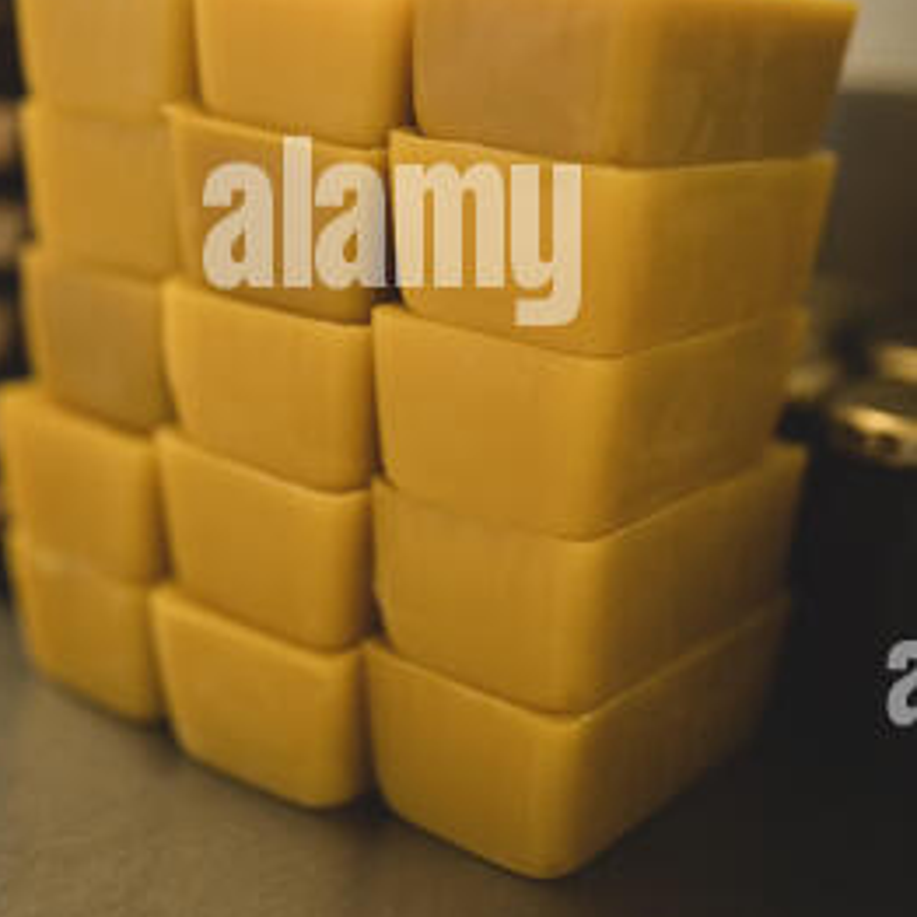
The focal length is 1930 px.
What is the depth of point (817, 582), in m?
1.008
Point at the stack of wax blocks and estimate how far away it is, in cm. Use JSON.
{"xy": [120, 169], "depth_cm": 94.9}
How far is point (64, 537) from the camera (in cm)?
100.8
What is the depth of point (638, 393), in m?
0.814
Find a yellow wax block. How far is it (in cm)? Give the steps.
Location: (621, 61)
Opposite edges: (414, 40), (834, 78)
Apparent size = √((834 − 414)² + (78 − 40)²) = 422 px
True size ≈ 17.3 cm
Distance = focal length × true size ÷ apparent size = 1930 × 17.3 ÷ 422 = 79.1 cm
